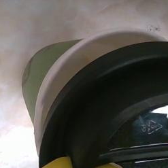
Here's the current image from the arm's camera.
Operator: Which is the more distant of the lid at (161, 116) and the spot at pixel (97, 34)? Answer in a sentence.
Robot: I think the spot at pixel (97, 34).
Operator: Which is the more distant of the spot at pixel (110, 109) and the spot at pixel (24, 56)? Answer in a sentence.
Robot: I think the spot at pixel (24, 56).
Operator: Which is the more distant of the spot at pixel (44, 9) and the spot at pixel (86, 148)? Answer in a sentence.
Robot: I think the spot at pixel (44, 9).
Operator: How distant is the lid at (161, 116) from the spot at pixel (141, 151)? Tell me briefly.
Robot: Close to 1.3 centimetres.
Operator: Work out how far the spot at pixel (152, 88) is from the camera's viewpoint. Answer in a sentence.
Robot: The depth is 8.4 centimetres.
Operator: Between the spot at pixel (152, 88) and the spot at pixel (86, 148), what's the distance? Answer in a sentence.
Robot: It comes to 2.8 centimetres.
